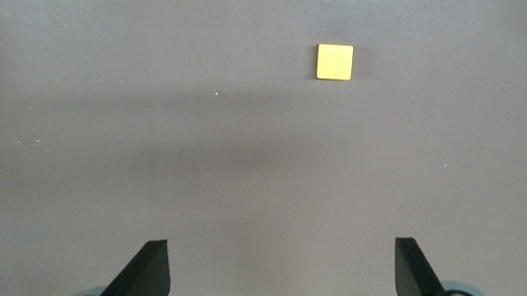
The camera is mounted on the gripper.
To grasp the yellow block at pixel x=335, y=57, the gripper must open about 51 mm.
